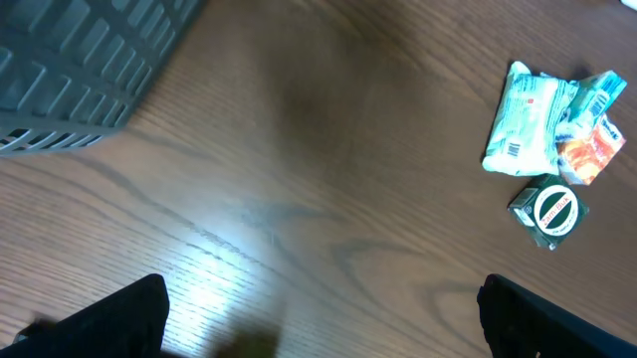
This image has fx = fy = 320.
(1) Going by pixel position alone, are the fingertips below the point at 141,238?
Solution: Yes
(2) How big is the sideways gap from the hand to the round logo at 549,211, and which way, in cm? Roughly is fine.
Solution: Right: 25cm
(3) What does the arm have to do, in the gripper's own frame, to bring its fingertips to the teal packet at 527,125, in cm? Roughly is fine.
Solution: Right: 22cm, down: 3cm, forward: 26cm
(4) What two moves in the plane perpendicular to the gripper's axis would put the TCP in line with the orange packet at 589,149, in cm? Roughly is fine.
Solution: Right: 29cm, down: 5cm
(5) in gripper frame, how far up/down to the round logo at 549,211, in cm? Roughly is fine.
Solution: Down: 11cm
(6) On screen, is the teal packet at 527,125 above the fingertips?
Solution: Yes
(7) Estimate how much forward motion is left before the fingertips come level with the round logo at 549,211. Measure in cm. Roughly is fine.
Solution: About 23cm
